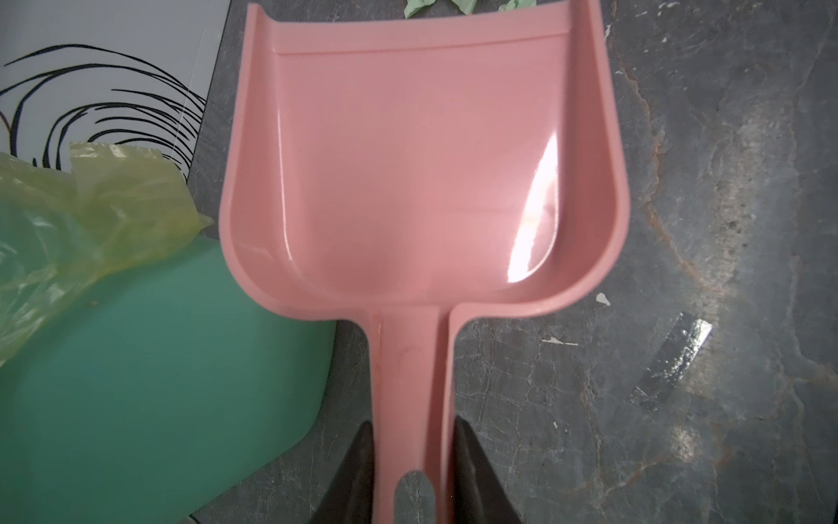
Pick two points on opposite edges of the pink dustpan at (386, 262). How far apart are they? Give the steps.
Real span ≈ 12.2 cm
Edge pixels: (229, 265), (615, 260)
Span in pixels = √((615 − 229)² + (265 − 260)²) = 386 px
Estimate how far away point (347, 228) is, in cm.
12.9
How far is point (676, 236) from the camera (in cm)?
21.1
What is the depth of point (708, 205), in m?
0.206
